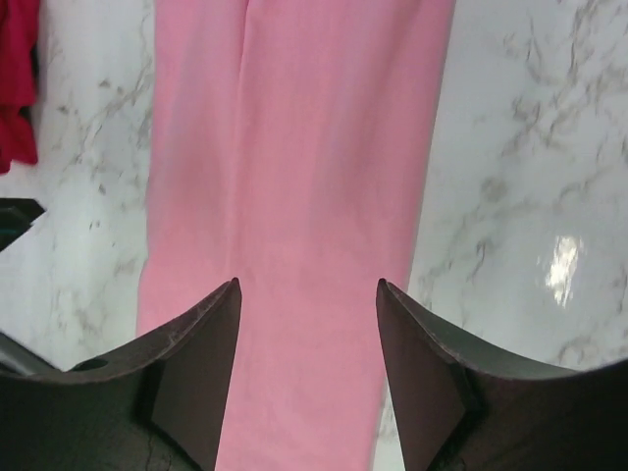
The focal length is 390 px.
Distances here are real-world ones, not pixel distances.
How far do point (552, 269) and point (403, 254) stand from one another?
0.252ft

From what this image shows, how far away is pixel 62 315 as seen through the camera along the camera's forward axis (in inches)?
16.13

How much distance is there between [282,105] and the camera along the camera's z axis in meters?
0.251

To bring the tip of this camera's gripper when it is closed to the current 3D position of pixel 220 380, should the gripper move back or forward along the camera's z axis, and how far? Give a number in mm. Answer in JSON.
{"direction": "back", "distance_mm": 33}

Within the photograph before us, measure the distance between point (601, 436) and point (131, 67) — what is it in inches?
14.18

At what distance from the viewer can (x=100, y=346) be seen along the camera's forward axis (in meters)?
0.385

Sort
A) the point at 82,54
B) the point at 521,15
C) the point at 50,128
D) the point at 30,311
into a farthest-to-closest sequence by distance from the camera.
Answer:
1. the point at 30,311
2. the point at 50,128
3. the point at 82,54
4. the point at 521,15

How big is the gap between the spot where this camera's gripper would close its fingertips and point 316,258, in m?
0.107

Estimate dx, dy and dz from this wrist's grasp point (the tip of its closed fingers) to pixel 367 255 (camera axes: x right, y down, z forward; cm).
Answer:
(3.6, -0.9, 9.0)

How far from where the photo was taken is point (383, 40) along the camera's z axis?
0.217 metres

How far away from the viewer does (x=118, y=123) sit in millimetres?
326

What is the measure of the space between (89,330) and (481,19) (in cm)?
42.5

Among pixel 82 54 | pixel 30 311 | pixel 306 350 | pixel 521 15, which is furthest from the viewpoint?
pixel 30 311

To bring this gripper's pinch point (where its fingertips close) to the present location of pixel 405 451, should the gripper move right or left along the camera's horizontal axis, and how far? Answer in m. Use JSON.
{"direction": "right", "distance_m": 0.028}

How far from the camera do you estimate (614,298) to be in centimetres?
18.4

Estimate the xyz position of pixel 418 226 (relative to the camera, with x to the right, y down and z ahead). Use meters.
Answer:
(0.062, -0.006, 0.222)

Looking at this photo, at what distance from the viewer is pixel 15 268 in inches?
17.36

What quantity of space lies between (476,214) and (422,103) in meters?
0.068

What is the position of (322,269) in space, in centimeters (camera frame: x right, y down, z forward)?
(0.7, 2.2, 25.5)

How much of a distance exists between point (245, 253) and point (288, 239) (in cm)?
3.9

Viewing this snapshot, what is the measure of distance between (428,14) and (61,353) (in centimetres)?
47.5

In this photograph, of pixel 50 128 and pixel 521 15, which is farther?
pixel 50 128

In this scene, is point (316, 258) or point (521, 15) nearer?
point (521, 15)

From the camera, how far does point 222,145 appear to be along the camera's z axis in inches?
10.97

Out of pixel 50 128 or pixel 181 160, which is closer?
pixel 181 160

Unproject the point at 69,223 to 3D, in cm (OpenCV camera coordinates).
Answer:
(-24.3, -1.3, 38.0)

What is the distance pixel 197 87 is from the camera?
28.2cm
